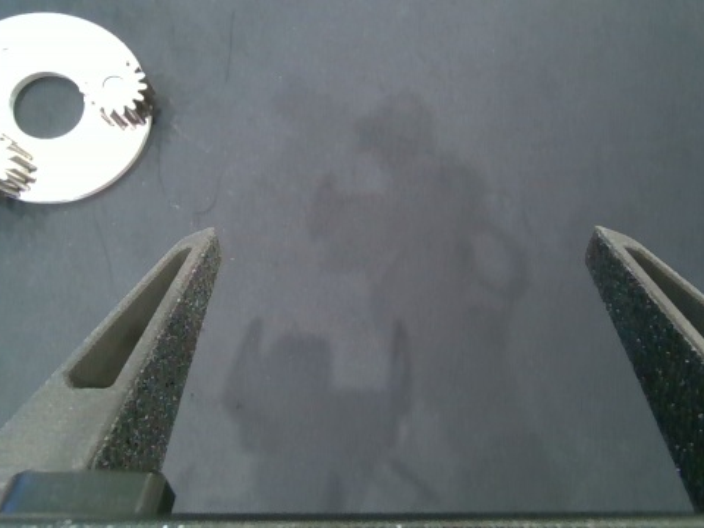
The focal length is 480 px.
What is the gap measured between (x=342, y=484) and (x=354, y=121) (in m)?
0.268

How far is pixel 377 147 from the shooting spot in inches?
14.42

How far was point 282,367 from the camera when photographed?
1.112 feet

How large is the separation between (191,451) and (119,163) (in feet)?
0.677

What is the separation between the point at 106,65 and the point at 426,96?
0.779ft

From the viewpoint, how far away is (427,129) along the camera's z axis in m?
0.372

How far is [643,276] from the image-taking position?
10.2cm

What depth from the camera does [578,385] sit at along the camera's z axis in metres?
0.361

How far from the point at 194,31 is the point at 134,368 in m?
0.351

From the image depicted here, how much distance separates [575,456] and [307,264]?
0.248 meters

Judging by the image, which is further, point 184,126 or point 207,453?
point 184,126

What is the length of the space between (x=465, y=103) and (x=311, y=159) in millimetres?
132

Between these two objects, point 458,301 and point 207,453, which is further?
point 458,301

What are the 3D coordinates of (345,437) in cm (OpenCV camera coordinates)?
(-0.5, 12.4, 33.8)

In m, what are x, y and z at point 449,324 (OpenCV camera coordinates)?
(0.073, 0.046, 0.356)

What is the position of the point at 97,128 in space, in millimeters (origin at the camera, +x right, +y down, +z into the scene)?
(-179, -96, 338)

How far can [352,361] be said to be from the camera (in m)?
0.345

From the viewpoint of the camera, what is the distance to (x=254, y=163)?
0.354 m

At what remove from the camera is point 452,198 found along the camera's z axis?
1.206 feet

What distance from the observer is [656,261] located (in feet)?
0.350
